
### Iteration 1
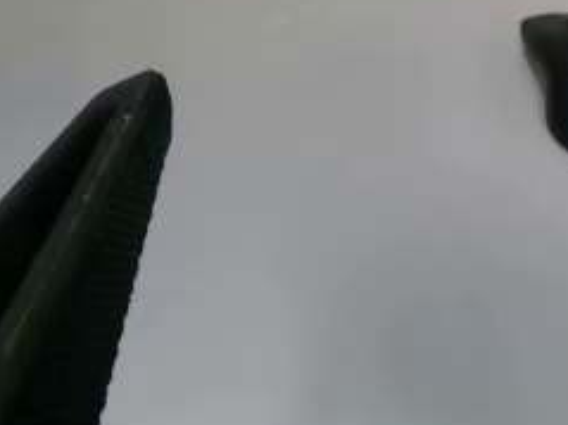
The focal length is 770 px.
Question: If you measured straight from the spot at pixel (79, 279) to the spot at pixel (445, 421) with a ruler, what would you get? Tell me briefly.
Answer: Roughly 251 mm.

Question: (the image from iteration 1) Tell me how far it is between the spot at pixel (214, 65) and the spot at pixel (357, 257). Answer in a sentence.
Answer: It comes to 162 mm.

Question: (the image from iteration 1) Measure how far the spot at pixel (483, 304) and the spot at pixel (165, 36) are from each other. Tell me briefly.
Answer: Best guess: 258 mm.


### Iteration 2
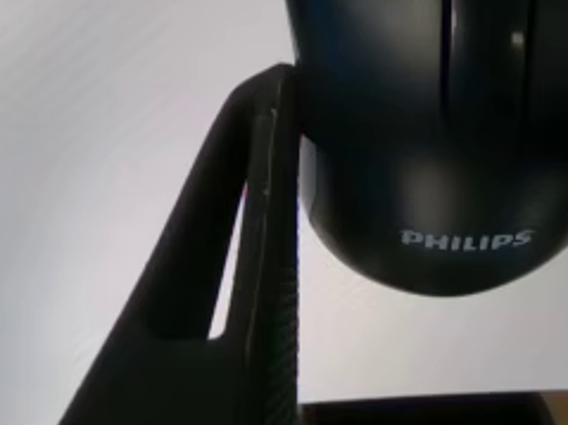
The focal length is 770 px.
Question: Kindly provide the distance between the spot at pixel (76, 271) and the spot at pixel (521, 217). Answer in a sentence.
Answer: They're about 209 mm apart.

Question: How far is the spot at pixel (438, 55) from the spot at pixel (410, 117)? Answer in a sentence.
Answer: It comes to 10 mm.


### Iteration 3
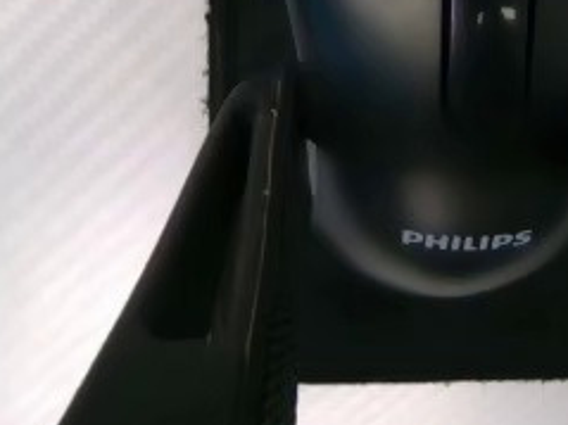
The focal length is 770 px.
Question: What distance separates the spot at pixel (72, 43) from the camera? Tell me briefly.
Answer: 146 mm.

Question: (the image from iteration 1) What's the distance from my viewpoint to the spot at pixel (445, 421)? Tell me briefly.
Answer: 314 mm.

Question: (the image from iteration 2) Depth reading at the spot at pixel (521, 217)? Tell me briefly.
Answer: 115 mm from the camera.

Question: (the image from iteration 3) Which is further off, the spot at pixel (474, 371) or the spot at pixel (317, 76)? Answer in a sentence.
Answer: The spot at pixel (474, 371), it's more distant.

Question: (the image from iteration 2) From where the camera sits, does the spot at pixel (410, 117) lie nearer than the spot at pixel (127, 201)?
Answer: Yes.

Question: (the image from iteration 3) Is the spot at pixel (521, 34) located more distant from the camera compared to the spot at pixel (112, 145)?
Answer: No.

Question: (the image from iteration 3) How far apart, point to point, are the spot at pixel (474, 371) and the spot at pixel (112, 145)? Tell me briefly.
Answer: Estimated: 99 mm.

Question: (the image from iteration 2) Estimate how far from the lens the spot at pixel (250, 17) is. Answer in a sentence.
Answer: I'd estimate 239 mm.

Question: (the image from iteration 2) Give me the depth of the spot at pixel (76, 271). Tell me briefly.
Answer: Roughly 293 mm.

